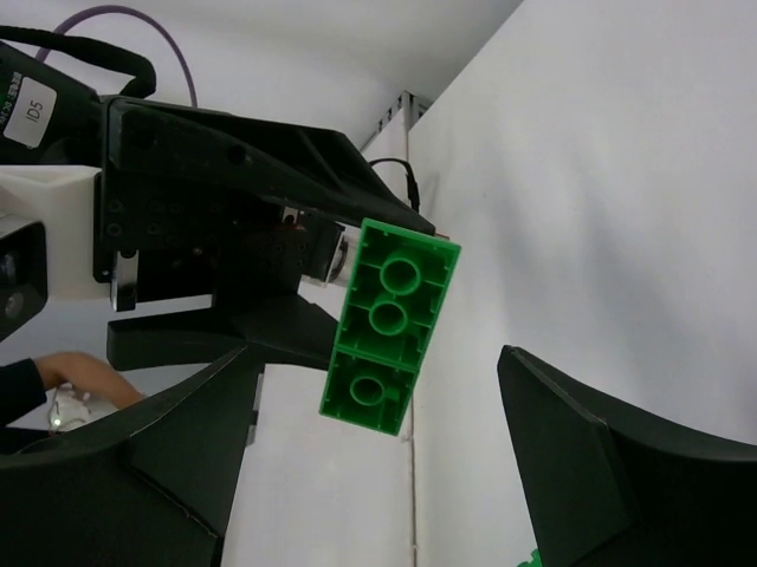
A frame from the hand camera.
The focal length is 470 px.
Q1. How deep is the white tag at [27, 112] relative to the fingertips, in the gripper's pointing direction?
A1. 11.3cm.

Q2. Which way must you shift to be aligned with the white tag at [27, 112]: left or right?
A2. Left.

